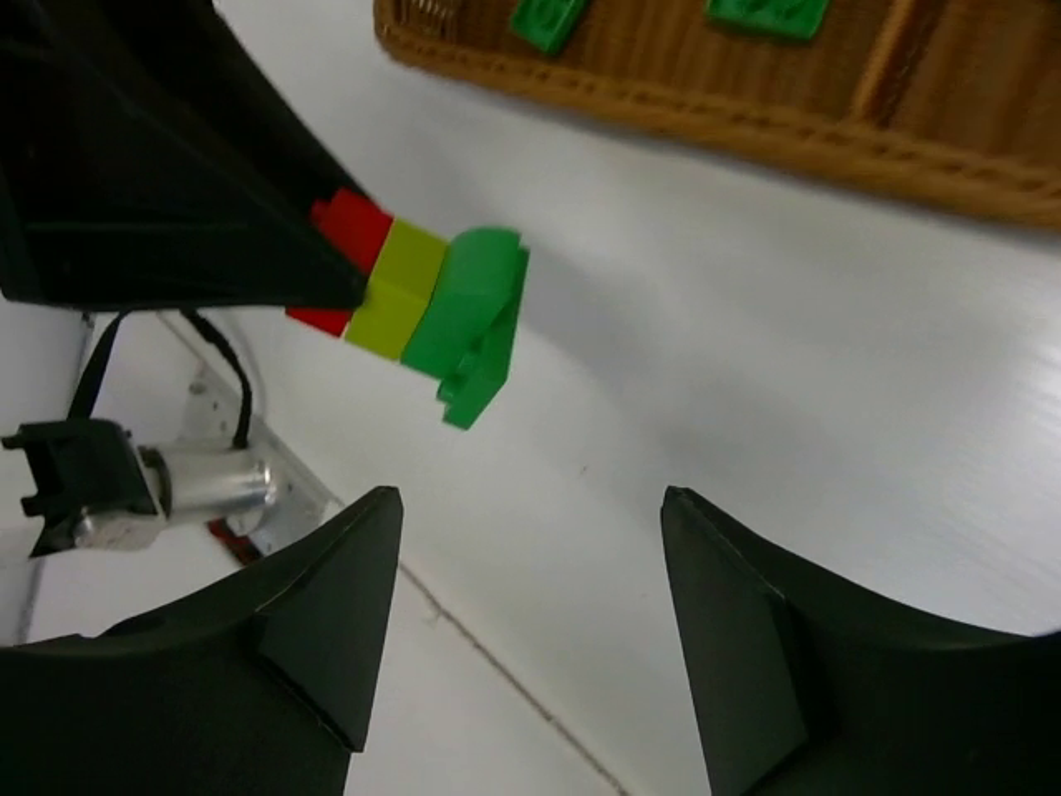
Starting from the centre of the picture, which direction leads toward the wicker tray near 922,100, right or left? right
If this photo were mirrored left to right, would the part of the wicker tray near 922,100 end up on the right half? no
